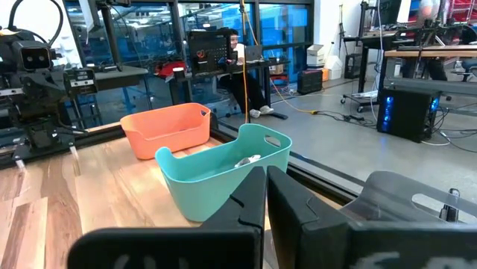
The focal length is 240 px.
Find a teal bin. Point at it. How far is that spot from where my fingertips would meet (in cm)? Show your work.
Where the fingertips would meet: pixel (266, 176), depth ~ 10.9 cm
Teal bin: pixel (199, 199), depth ~ 32.1 cm
Forward = object depth - fingertip depth = 32.1 - 10.9 = 21.2 cm
Right of the fingertips ~ -6.8 cm
Down from the fingertips ~ 6.6 cm
Distance = sqrt(forward**2 + right**2 + down**2) = sqrt(21.2**2 + (-6.8)**2 + 6.6**2) = 23.2 cm
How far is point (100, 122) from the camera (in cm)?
338.9
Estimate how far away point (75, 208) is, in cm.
40.0
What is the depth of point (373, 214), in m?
0.286
